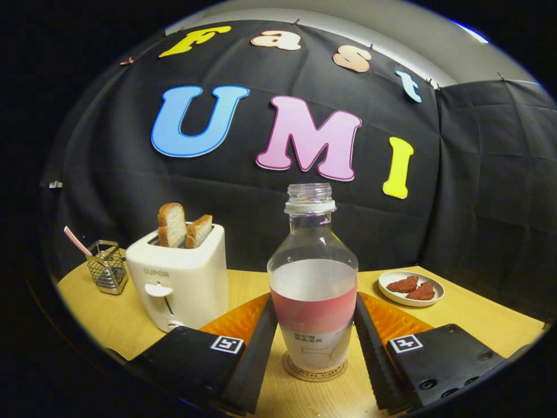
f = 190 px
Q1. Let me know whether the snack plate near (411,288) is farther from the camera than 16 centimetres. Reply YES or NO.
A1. YES

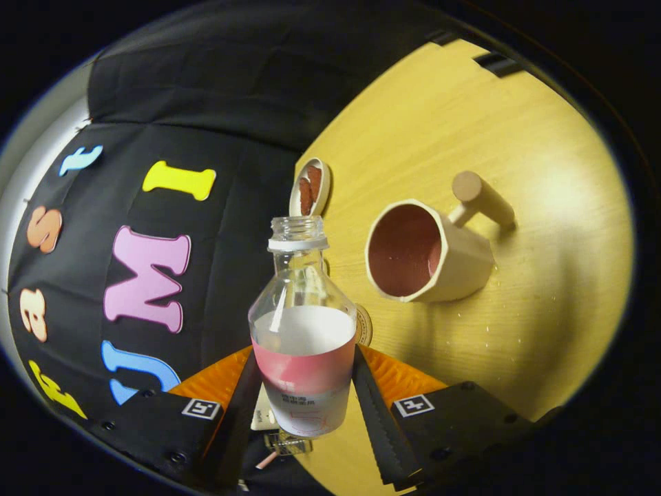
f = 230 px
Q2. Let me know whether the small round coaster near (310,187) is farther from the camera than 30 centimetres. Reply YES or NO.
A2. YES

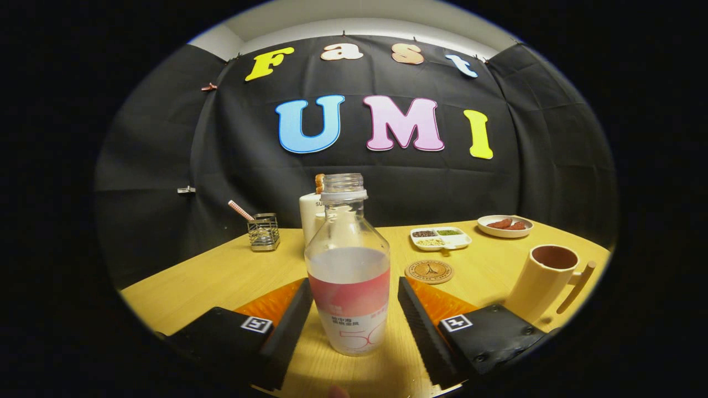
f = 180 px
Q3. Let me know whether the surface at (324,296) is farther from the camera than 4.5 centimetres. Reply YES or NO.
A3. YES

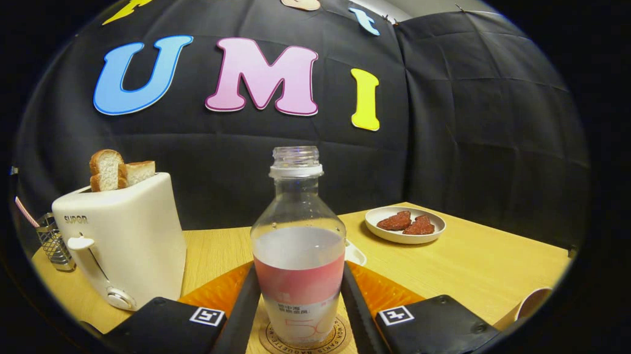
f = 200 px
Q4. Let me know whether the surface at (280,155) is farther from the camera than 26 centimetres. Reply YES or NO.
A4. NO

